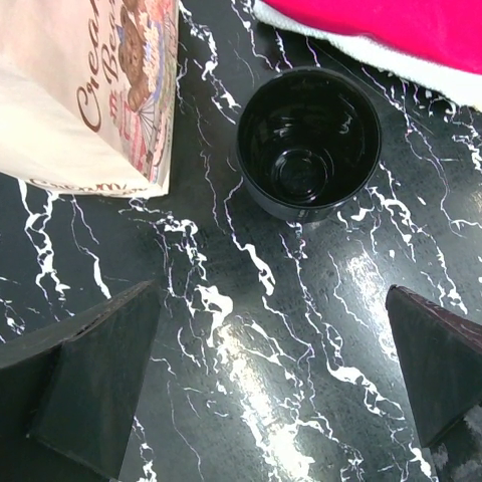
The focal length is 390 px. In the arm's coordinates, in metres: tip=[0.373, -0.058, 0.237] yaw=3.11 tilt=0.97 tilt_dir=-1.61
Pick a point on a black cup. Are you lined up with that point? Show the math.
Black cup: pixel (309, 136)
Where the gripper would land if it went straight down: (275, 290)
Error right in the picture ≈ 0.025 m
Error up in the picture ≈ 0.123 m
Picture right, in the arm's axes = (cos(yaw), sin(yaw)) = (cos(3.11), sin(3.11)) = (-1.000, 0.032)
Picture up, in the arm's axes = (-sin(yaw), cos(yaw)) = (-0.032, -1.000)
Move = error right × picture right + error up × picture up = 0.025 × (-1.000, 0.032) + 0.123 × (-0.032, -1.000) = (-0.029, -0.122) m
New position = tip + move = (0.373, -0.058) + (-0.029, -0.122) = (0.344, -0.180) m
Distance to move = √((-0.029)² + (-0.122)²) = 0.125 m
Lined up (within 0.02 m)? 0.125 ≥ 0.02, so no
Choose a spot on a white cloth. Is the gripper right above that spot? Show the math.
White cloth: pixel (470, 89)
Where the gripper would land if it went straight down: (275, 290)
Error right in the picture ≈ 0.177 m
Error up in the picture ≈ 0.186 m
Picture right, in the arm's axes = (cos(yaw), sin(yaw)) = (cos(3.11), sin(3.11)) = (-1.000, 0.032)
Picture up, in the arm's axes = (-sin(yaw), cos(yaw)) = (-0.032, -1.000)
Move = error right × picture right + error up × picture up = 0.177 × (-1.000, 0.032) + 0.186 × (-0.032, -1.000) = (-0.183, -0.180) m
New position = tip + move = (0.373, -0.058) + (-0.183, -0.180) = (0.190, -0.238) m
Distance to move = √((-0.183)² + (-0.180)²) = 0.257 m
Lined up (within 0.02 m)? 0.257 ≥ 0.02, so no
